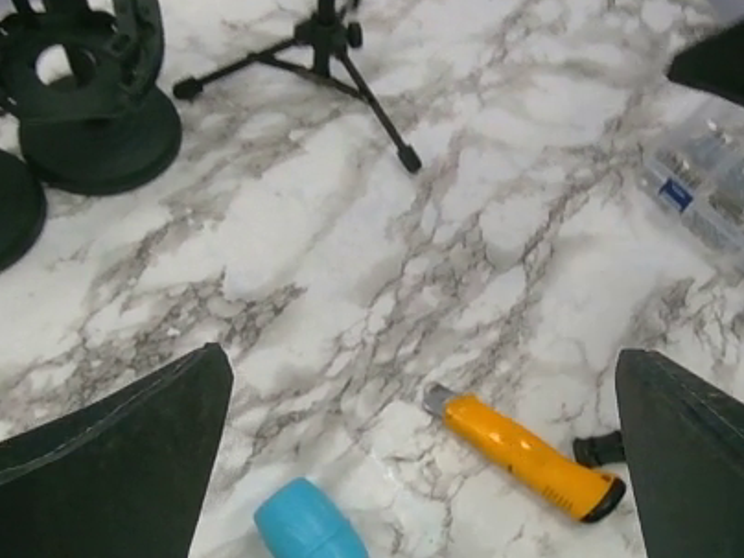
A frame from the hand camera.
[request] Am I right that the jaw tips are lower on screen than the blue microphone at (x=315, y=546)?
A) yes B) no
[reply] B) no
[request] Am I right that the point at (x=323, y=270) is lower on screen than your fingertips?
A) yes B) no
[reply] B) no
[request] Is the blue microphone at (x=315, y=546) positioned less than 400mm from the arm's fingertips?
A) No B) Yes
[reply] B) Yes
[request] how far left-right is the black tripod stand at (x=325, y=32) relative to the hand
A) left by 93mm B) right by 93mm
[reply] A) left by 93mm
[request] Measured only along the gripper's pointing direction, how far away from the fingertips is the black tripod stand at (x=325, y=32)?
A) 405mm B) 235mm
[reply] A) 405mm
